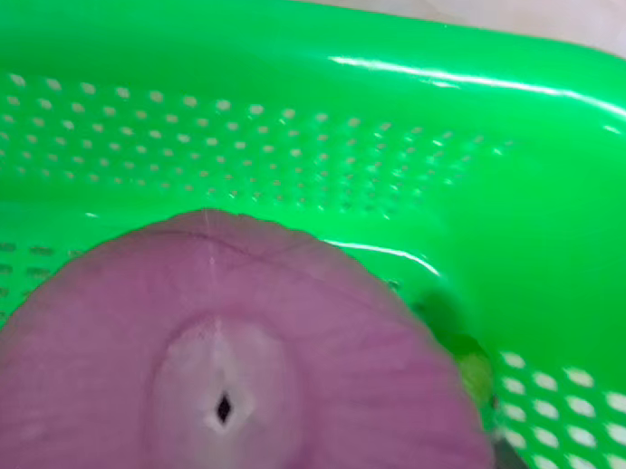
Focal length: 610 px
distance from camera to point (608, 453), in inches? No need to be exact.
7 in

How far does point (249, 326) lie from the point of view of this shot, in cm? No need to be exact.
7 cm

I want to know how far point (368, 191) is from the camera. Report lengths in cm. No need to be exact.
18 cm

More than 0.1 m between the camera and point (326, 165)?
yes

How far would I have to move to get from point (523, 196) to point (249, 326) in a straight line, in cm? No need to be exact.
11 cm

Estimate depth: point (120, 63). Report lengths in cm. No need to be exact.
12 cm

